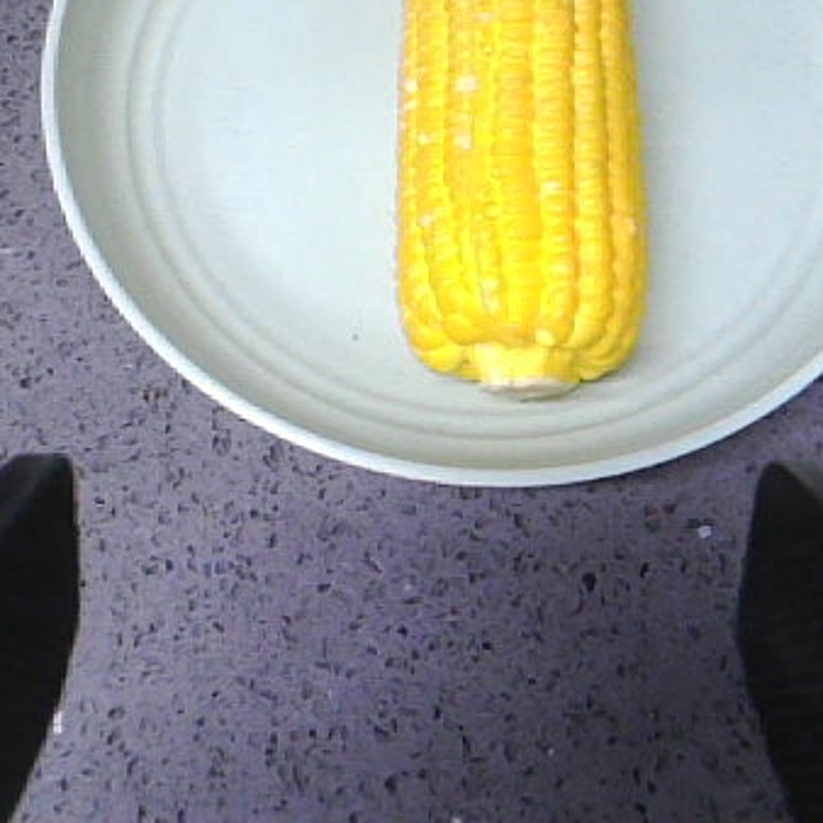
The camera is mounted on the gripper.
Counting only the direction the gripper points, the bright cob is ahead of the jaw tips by 11.8 cm.
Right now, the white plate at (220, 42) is 19.0 cm from the gripper tips.
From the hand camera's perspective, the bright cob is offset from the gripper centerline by 0.5 cm up.
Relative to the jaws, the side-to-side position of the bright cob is 1.9 cm to the right.
